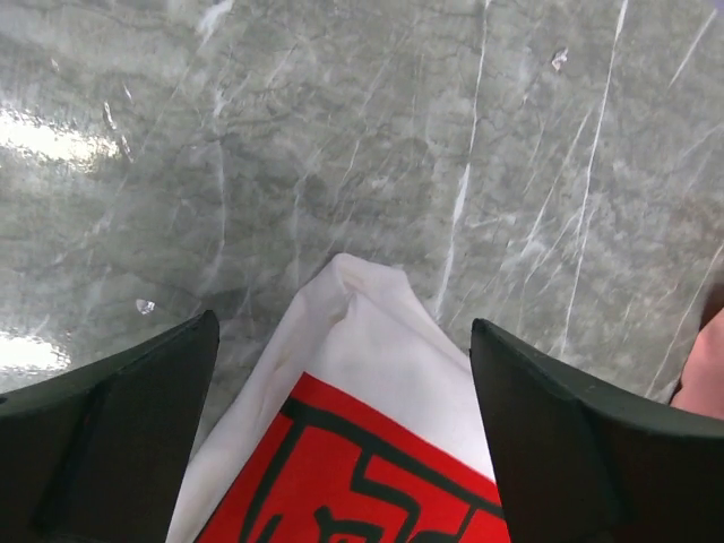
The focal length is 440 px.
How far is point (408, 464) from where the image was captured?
0.21 metres

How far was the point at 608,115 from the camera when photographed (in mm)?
278

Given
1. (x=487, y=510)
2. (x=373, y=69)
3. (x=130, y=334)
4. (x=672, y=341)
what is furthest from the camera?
(x=672, y=341)

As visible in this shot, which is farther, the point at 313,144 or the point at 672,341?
the point at 672,341

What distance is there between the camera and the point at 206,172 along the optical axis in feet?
0.60

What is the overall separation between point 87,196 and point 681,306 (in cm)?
41.5

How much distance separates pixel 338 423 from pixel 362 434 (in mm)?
14

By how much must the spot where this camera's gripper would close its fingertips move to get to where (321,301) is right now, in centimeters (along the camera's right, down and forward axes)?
(-1.3, -0.4, 6.7)

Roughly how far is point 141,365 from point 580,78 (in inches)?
10.99

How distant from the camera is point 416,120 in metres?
0.22

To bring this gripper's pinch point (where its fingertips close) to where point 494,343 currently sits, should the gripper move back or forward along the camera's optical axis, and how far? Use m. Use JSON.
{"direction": "back", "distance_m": 0.026}

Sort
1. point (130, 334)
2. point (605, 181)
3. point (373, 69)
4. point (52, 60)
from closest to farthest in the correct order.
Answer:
point (52, 60) → point (130, 334) → point (373, 69) → point (605, 181)

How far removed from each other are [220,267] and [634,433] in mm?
167

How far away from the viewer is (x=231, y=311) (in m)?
0.20

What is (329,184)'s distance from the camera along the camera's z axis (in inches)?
8.13

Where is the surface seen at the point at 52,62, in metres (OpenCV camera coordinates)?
(-0.108, -0.074, 0.153)

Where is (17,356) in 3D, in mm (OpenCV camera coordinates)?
(-130, 31, 166)

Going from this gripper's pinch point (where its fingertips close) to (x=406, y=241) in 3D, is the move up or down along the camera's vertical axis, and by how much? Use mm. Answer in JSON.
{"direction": "up", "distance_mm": 35}

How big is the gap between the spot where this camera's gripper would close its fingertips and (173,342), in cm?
5.4

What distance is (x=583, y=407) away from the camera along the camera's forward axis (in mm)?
76

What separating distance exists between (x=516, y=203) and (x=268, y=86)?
15.4cm

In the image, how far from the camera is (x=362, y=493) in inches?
7.85

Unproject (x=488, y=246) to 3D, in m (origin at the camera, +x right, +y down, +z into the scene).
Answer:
(0.074, -0.016, 0.255)

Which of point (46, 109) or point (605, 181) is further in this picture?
point (605, 181)

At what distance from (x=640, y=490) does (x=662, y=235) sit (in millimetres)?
332

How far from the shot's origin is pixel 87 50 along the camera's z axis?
15.7 cm

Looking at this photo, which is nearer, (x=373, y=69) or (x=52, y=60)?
(x=52, y=60)
